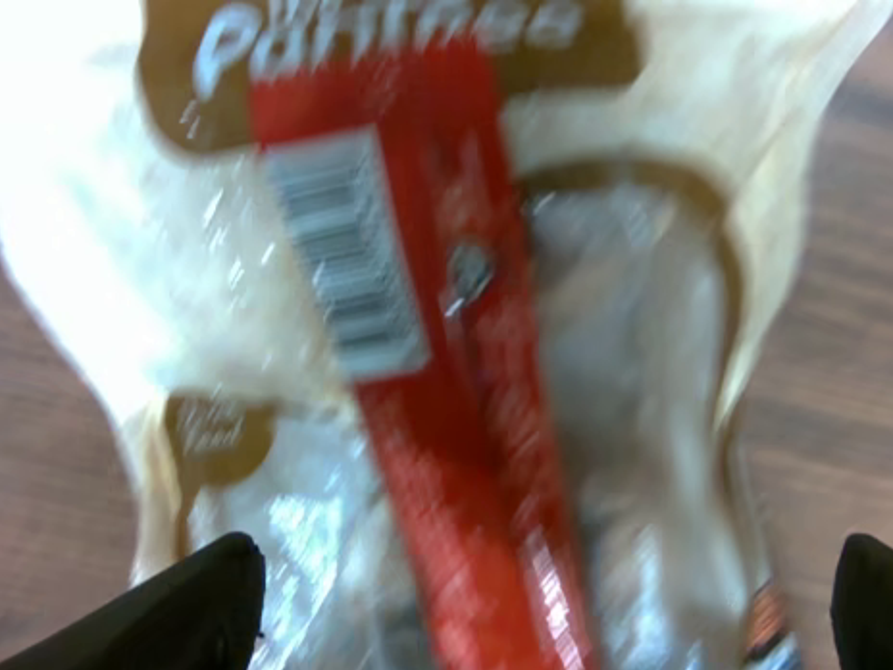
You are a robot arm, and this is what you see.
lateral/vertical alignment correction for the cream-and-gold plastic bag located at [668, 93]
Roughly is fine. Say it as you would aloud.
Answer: right: two centimetres, up: six centimetres
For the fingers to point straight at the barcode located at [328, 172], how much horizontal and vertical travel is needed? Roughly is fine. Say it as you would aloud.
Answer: left: three centimetres, up: six centimetres
